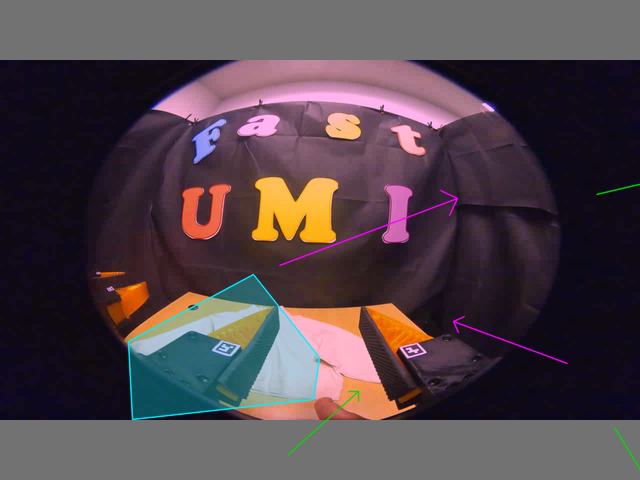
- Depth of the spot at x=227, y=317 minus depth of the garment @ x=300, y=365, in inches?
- 7.6 inches
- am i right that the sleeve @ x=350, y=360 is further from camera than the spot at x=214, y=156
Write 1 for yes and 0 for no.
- 0
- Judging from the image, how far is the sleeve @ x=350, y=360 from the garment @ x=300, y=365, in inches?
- 6.1 inches
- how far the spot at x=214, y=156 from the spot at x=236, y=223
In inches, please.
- 16.7 inches
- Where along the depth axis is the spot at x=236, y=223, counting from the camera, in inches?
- 24.4 inches
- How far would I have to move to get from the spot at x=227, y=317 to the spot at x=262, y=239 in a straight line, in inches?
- 16.2 inches
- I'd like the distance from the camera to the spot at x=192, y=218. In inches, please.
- 22.6 inches
